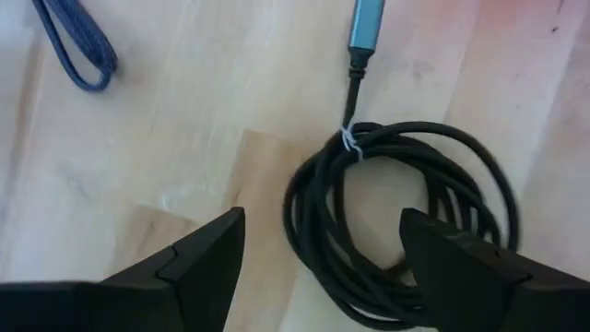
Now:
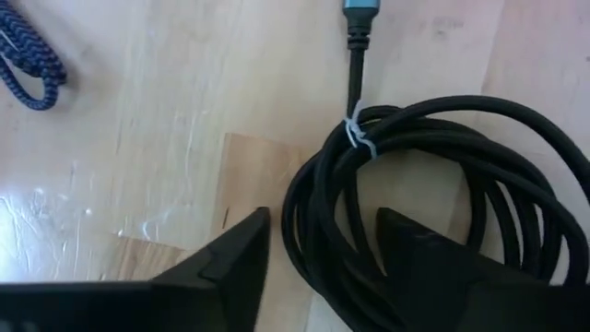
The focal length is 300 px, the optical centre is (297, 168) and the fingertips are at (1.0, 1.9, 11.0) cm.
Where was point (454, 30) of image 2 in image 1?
[427, 73]
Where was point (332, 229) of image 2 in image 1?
[323, 211]
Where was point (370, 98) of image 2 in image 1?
[361, 114]
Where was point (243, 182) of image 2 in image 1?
[253, 170]
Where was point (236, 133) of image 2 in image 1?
[252, 129]
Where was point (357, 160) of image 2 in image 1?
[347, 161]
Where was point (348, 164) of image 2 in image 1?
[341, 164]
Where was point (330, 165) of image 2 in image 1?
[328, 162]
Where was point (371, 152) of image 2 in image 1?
[359, 156]
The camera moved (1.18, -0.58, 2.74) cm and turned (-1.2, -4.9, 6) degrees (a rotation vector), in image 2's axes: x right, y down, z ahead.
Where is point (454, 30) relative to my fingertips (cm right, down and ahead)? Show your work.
Same point in image 1: (427, 73)
Lens distortion: small
Without the rotation = (427, 73) rotated by (1.2, 4.9, -6) degrees = (448, 47)
Shift in y = 47 - 30 = 17 px
Pixels from centre = 47 - 168 = -121 px
Depth = (focal length * move down - pixels from centre * move ahead) / shift = (300 * (-0.58) - (-121) * 2.74) / 17 = (-174 - (-331.54)) / 17 = 157.54 / 17 = 9.3 cm
Right of the camera = (x - centre x) * depth / focal length = (454 - 297) * 9.3 / 300 = 4.9 cm
Down from the camera = (y - centre y) * depth / focal length = (30 - 168) * 9.3 / 300 = -4.3 cm
Offset = (right, down, depth) - fingertips = (4.9, -4.3, 9.3) - (1.0, 1.9, 11.0) = (3.9, -6.2, -1.7) cm
Between the fingers? no
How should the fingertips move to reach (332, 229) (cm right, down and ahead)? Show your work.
Same point in image 1: (323, 211)
Lens distortion: small
Without the rotation = (323, 211) rotated by (1.2, 4.9, -6) degrees = (353, 201)
Shift in y = 201 - 229 = -28 px
Pixels from centre = 201 - 168 = 33 px
Depth = (focal length * move down - pixels from centre * move ahead) / shift = (300 * (-0.58) - 33 * 2.74) / (-28) = (-174 - 90.42) / (-28) = -264.42 / (-28) = 9.4 cm
Right of the camera = (x - centre x) * depth / focal length = (332 - 297) * 9.4 / 300 = 1.1 cm
Down from the camera = (y - centre y) * depth / focal length = (229 - 168) * 9.4 / 300 = 1.9 cm
Offset = (right, down, depth) - fingertips = (1.1, 1.9, 9.4) - (1.0, 1.9, 11.0) = (0.1, 0.0, -1.6) cm
Between the fingers? yes
